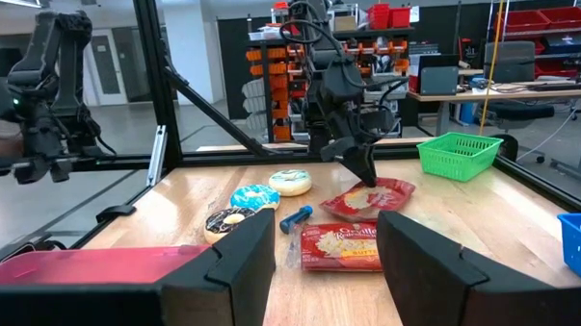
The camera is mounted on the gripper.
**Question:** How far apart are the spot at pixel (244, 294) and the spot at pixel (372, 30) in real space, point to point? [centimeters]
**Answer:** 231.5 centimeters

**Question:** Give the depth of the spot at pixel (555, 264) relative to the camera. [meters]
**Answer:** 0.347 meters

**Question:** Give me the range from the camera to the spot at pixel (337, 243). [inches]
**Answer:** 15.4 inches

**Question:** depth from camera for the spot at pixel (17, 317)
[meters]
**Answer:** 0.036 meters

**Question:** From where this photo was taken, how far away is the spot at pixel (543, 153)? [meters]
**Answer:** 2.816 meters

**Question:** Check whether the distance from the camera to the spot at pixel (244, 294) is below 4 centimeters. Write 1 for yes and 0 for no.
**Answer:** 0

